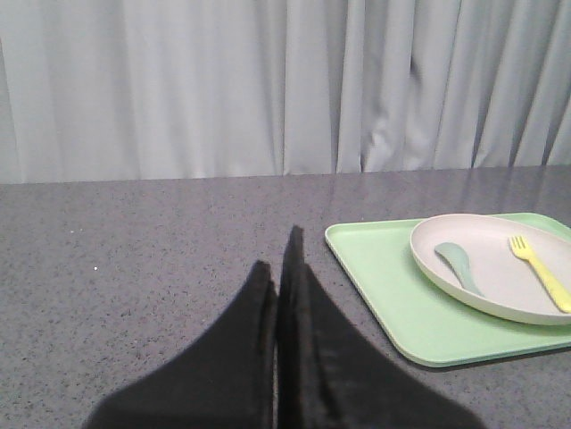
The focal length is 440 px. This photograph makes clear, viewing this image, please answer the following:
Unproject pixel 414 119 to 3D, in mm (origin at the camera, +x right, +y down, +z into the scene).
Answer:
(256, -150, 875)

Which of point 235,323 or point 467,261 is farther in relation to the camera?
point 467,261

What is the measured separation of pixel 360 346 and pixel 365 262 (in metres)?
0.489

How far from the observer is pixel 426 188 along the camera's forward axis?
0.821 meters

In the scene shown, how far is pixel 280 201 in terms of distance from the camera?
0.728 meters

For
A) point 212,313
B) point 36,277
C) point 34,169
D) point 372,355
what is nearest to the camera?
point 372,355

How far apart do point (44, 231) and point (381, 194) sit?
0.532 metres

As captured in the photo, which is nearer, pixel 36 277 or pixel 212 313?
pixel 212 313

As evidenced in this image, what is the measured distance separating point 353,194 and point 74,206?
0.453 meters

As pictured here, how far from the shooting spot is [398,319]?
45.7 centimetres

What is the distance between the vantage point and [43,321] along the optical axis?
0.430 metres

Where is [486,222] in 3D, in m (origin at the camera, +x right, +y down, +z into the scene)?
(0.289, 0.040, 0.635)

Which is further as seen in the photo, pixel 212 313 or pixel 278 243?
pixel 278 243

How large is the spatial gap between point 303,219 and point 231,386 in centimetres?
60.7

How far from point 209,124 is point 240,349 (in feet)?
2.381

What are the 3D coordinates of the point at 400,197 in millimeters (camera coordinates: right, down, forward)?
(200, 6, 769)

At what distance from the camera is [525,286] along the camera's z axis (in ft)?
1.721

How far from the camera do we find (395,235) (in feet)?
2.062

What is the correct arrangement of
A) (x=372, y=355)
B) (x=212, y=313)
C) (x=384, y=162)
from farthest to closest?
1. (x=384, y=162)
2. (x=212, y=313)
3. (x=372, y=355)

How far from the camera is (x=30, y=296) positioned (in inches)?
18.24

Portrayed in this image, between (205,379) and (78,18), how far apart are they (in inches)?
28.57

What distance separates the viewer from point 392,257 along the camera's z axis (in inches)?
22.43

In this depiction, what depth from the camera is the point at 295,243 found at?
4.97 inches
